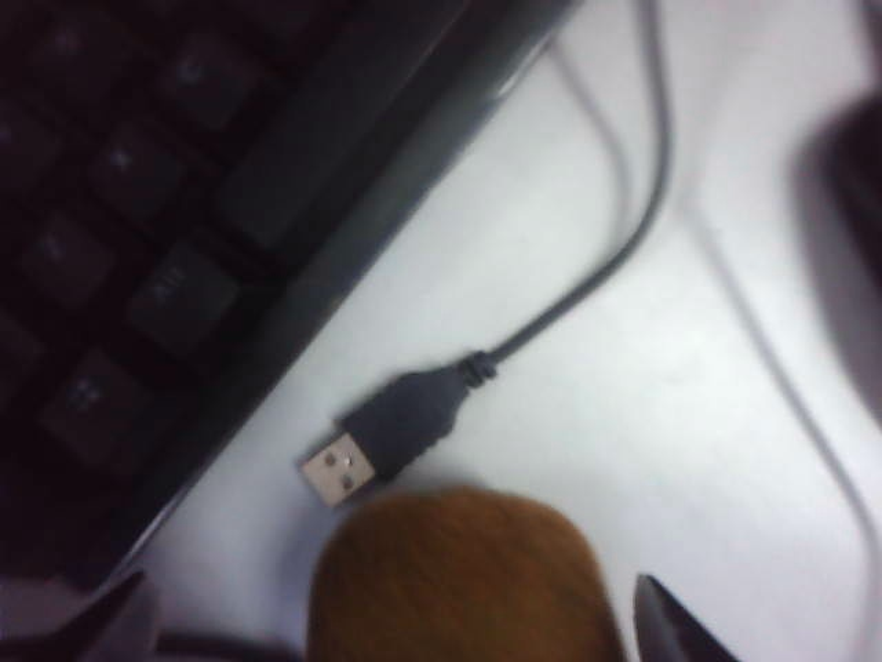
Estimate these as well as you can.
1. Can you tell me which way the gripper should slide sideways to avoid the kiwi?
left
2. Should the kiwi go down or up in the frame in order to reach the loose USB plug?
up
